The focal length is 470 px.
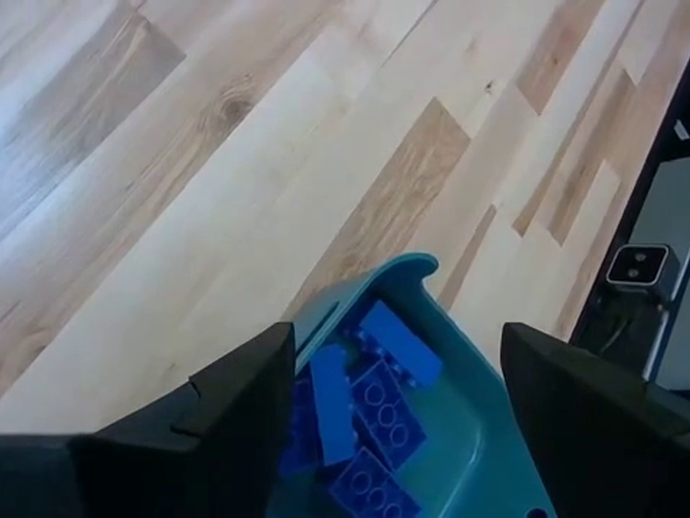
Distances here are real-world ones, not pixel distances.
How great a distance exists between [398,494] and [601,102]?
15.68 inches

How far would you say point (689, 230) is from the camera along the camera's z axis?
2.063 m

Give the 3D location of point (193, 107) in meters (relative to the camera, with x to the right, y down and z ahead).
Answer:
(-0.083, -0.083, 0.256)

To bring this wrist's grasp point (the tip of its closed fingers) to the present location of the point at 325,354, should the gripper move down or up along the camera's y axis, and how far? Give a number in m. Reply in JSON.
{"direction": "down", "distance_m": 0.032}

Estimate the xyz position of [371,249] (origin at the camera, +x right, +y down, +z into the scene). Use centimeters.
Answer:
(1.8, -0.6, 30.8)

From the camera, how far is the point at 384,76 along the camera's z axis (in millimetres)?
320

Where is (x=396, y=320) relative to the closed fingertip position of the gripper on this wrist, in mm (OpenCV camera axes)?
(18, 15, 161)

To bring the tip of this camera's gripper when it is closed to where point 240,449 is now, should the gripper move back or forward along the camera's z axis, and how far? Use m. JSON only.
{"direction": "back", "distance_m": 0.039}

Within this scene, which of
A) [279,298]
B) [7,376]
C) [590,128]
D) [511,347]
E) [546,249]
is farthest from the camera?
[590,128]

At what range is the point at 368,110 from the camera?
312 mm

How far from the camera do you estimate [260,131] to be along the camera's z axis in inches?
10.81

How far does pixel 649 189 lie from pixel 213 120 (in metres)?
0.448

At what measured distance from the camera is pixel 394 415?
0.275 meters

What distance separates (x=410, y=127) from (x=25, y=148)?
228 mm

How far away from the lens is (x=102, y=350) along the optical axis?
0.229 m

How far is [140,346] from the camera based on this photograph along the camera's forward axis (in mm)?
237

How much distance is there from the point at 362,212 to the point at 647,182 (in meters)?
0.351

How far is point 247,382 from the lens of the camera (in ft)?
0.240

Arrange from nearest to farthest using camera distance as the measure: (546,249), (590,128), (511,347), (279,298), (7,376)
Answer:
(511,347)
(7,376)
(279,298)
(546,249)
(590,128)

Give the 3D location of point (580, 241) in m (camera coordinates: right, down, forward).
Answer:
(0.212, -0.016, 0.416)

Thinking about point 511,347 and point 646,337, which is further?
point 646,337

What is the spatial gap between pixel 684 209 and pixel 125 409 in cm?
246.4

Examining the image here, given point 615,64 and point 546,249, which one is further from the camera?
point 615,64

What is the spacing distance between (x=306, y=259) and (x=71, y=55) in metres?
0.160

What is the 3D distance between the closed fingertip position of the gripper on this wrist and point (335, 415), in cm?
14.9

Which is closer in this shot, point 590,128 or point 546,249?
point 546,249

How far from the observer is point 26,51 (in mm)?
219
